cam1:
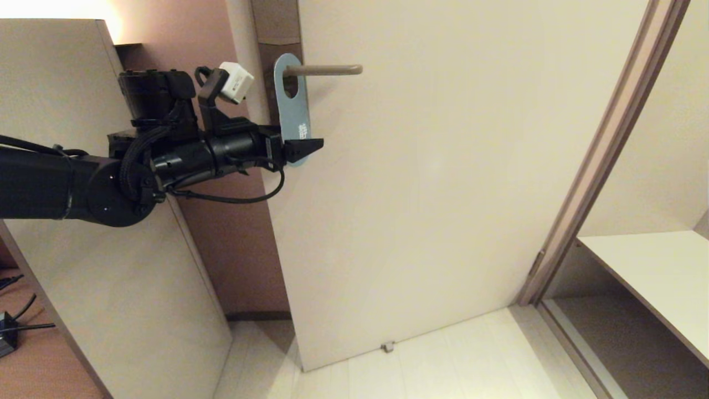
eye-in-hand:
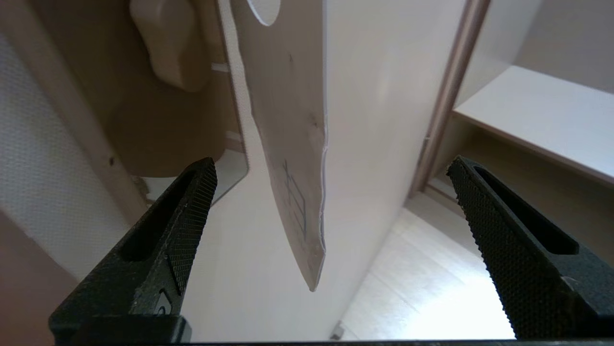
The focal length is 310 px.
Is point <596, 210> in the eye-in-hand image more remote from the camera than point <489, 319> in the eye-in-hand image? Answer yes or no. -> yes
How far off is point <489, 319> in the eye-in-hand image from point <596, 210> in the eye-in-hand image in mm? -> 622
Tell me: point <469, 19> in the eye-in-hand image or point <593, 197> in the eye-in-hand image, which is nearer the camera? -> point <469, 19> in the eye-in-hand image
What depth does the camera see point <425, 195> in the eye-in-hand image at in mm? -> 1288
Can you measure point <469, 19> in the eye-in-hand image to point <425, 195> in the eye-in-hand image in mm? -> 681
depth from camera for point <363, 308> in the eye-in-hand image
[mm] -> 991
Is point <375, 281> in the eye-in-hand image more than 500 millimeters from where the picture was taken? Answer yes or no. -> yes
